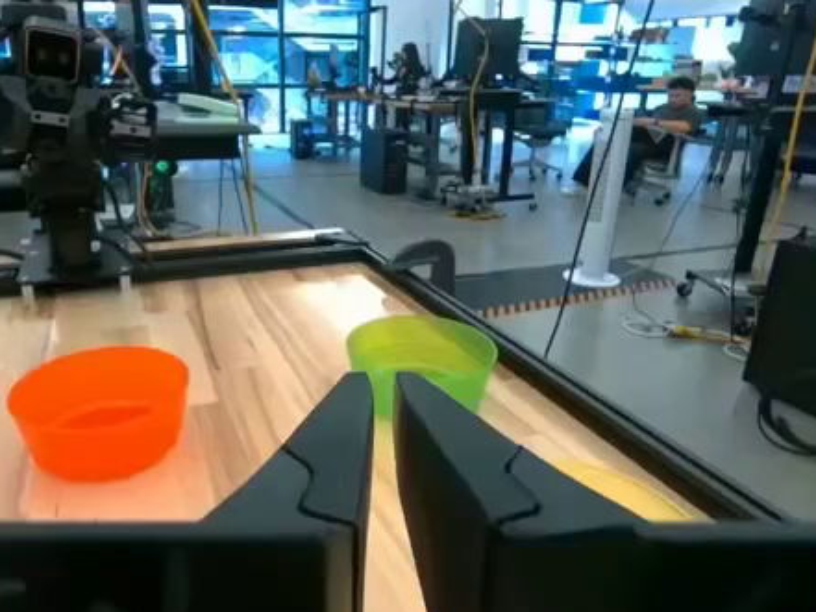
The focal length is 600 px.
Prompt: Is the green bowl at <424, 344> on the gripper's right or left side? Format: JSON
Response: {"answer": "right"}

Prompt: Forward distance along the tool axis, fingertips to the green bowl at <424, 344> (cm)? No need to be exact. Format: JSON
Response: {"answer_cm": 38}

